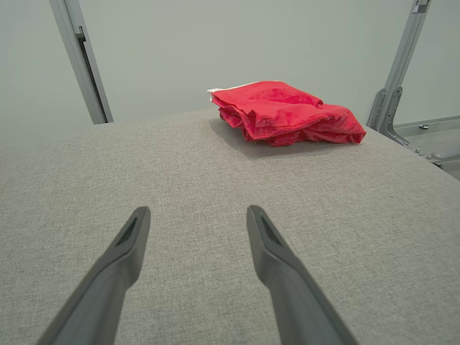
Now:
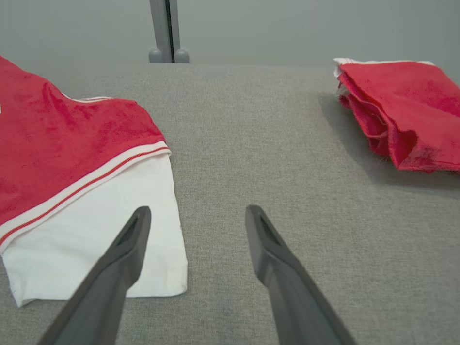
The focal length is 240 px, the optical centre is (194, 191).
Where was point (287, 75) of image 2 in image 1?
[187, 114]
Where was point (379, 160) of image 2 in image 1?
[254, 145]
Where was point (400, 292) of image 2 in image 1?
[276, 217]
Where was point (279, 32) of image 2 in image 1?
[191, 98]
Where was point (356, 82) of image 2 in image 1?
[221, 98]
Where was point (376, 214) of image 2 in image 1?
[252, 175]
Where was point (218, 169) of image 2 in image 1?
[128, 172]
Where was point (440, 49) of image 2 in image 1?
[315, 88]
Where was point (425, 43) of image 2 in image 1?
[302, 85]
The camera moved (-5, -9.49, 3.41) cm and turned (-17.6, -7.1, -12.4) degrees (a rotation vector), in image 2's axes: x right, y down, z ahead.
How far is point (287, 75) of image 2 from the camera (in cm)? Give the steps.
Same point in image 1: (187, 114)
Lens distortion: small
Corrected for the turn = (187, 114) rotated by (17.6, 7.1, 12.4) degrees = (247, 24)
Shift in y = 24 - 75 = -51 px
Pixels from centre = 24 - 191 = -167 px
Depth = (focal length * move down - pixels from centre * move ahead) / shift = (240 * (-9.49) - (-167) * 3.41) / (-51) = (-2277.6 - (-569.47)) / (-51) = -1708.13 / (-51) = 33.5 cm
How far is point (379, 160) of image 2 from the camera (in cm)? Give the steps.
Same point in image 1: (254, 145)
Lens distortion: small
Corrected for the turn = (254, 145) rotated by (17.6, 7.1, 12.4) degrees = (314, 78)
Shift in y = 78 - 160 = -82 px
Pixels from centre = 78 - 191 = -113 px
Depth = (focal length * move down - pixels from centre * move ahead) / shift = (240 * (-9.49) - (-113) * 3.41) / (-82) = (-2277.6 - (-385.33)) / (-82) = -1892.27 / (-82) = 23.1 cm
